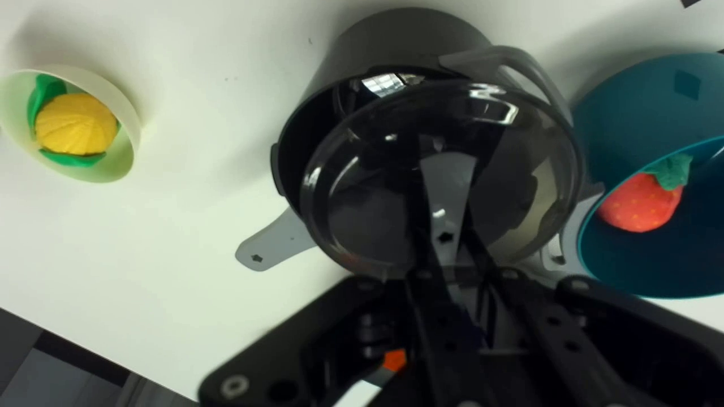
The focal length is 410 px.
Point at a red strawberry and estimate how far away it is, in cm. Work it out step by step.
Position in the image: (640, 205)
Opposite edges: (630, 230), (650, 174)
Apparent size = sqrt((650 - 630)^2 + (230 - 174)^2) = 59 px
Real size: about 3.4 cm
Distance = focal length * real size / apparent size = 410 * 3.4 / 59 = 23.6 cm
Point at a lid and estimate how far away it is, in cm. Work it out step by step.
Position in the image: (451, 160)
Opposite edges: (300, 195), (580, 157)
Apparent size = sqrt((580 - 300)^2 + (195 - 157)^2) = 283 px
Real size: about 11.0 cm
Distance = focal length * real size / apparent size = 410 * 11.0 / 283 = 15.9 cm
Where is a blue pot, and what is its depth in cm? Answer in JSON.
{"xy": [649, 116], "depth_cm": 18.5}
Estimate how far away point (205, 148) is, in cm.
29.6
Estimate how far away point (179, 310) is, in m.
0.47
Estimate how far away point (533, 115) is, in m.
0.15
